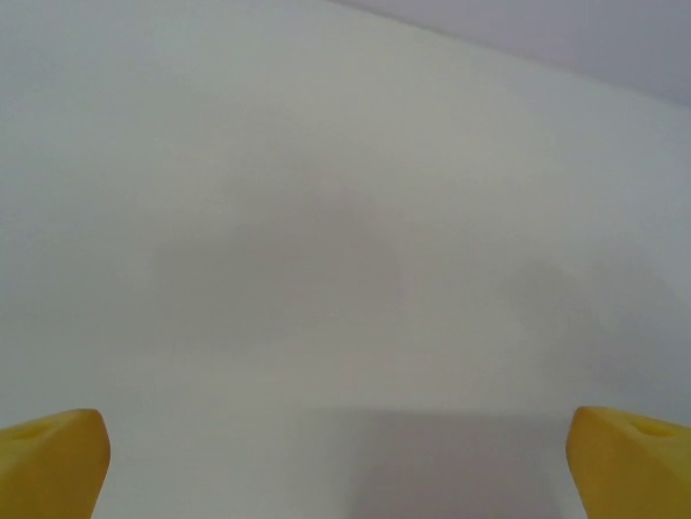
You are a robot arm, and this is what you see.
Prompt: Tell me the distance between the camera and the surface at (417, 299). Report lengths in mm. A rough figure will do. Format: JSON
Response: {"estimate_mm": 338}

Prompt: Please compare the surface at (299, 71) and the surface at (400, 395) and say which is nearer to the camera. Format: JSON
Response: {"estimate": "surface at (400, 395)"}

Prompt: is the surface at (90, 35) closer than 650 millimetres to the camera
Format: JSON
Response: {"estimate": true}

Prompt: Between the surface at (392, 54) and the surface at (237, 183), what's closest to the camera? Format: JSON
Response: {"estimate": "surface at (237, 183)"}

Prompt: Between the surface at (417, 299) and the surface at (605, 156), how far is it (mm)? A rough figure will do. Format: JSON
Response: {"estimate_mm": 309}

